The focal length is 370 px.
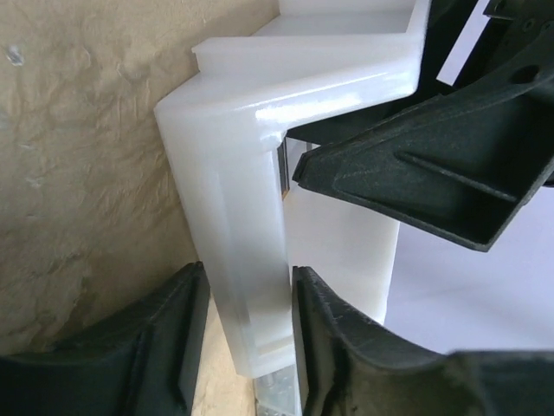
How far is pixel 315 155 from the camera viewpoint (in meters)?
0.136

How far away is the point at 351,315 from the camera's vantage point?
0.092 meters

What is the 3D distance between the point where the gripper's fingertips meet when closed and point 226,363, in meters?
0.086

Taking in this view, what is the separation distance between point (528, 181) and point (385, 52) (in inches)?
2.87

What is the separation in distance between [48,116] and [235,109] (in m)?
0.047

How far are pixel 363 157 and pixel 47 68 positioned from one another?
0.332 ft

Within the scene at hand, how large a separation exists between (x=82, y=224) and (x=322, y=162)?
0.266 ft

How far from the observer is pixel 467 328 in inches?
27.02

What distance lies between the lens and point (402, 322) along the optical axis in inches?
29.29

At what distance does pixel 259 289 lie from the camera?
136 millimetres

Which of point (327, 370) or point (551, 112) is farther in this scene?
point (551, 112)

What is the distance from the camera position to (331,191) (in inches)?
5.58

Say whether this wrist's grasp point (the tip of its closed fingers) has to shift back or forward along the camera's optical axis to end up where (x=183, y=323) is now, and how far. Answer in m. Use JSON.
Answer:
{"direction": "back", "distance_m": 0.047}

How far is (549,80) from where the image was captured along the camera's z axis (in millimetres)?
122

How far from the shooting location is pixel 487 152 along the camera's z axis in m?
0.142

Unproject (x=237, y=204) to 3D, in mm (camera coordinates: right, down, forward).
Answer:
(-13, -1, 119)

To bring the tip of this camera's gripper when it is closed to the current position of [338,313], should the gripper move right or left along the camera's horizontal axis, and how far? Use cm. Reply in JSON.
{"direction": "right", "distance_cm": 2.7}

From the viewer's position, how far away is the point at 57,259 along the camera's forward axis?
9.4 cm

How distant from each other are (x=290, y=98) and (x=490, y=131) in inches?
3.19

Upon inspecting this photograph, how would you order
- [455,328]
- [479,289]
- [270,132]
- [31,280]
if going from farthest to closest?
[455,328] → [479,289] → [270,132] → [31,280]

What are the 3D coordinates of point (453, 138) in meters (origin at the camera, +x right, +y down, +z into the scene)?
(0.065, -0.026, 0.138)

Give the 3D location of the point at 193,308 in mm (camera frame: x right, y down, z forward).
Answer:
(-25, 30, 112)

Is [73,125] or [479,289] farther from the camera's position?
[479,289]

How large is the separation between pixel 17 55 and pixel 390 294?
2.380ft

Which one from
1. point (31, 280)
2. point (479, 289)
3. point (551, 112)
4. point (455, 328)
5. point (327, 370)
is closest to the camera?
point (327, 370)

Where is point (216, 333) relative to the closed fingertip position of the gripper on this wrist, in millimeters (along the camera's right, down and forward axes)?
(-20, 38, 40)
